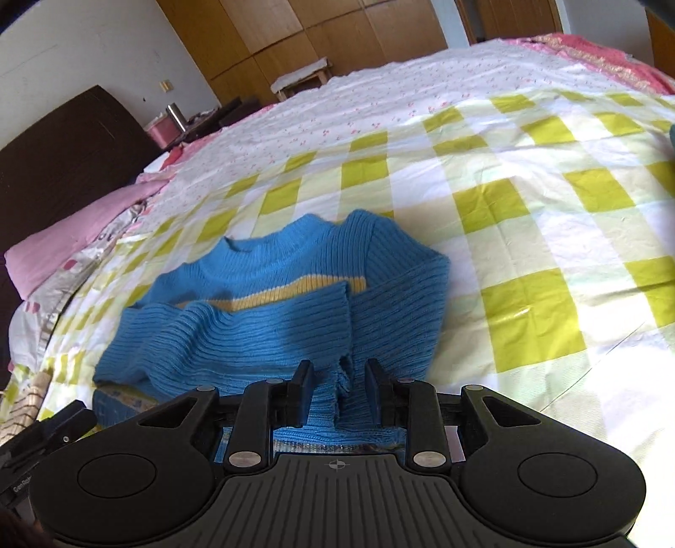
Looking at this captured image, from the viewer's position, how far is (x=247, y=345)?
0.21m

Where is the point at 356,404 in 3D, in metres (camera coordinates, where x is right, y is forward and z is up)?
(0.008, 0.140, -0.053)

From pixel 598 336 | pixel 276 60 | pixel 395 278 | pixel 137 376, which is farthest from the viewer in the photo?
pixel 276 60

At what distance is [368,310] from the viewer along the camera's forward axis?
19.1 centimetres

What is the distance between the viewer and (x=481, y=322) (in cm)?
17.0

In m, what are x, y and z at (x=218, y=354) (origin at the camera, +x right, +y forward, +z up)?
(-0.088, 0.217, -0.047)

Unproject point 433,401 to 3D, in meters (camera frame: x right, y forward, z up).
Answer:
(0.026, 0.080, -0.031)

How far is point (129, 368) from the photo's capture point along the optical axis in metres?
0.25

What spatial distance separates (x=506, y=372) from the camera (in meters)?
0.15

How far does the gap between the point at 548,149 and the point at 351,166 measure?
22.2cm

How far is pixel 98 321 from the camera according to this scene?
0.40 metres

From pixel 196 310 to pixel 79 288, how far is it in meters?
0.67

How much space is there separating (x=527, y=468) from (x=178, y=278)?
36.5 centimetres

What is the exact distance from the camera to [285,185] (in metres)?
0.39

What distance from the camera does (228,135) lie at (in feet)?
3.26

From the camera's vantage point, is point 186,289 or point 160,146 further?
point 160,146

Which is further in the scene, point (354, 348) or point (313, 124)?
point (313, 124)

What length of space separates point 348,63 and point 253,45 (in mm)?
684

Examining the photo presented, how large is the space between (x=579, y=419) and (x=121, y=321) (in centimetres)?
41.7

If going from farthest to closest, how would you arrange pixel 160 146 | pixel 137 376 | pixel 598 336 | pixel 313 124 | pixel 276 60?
pixel 276 60 > pixel 160 146 > pixel 313 124 > pixel 137 376 > pixel 598 336

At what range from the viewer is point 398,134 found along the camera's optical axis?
39.8 cm

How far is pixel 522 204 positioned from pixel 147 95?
2.06 metres

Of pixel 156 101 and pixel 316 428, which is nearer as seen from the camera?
pixel 316 428
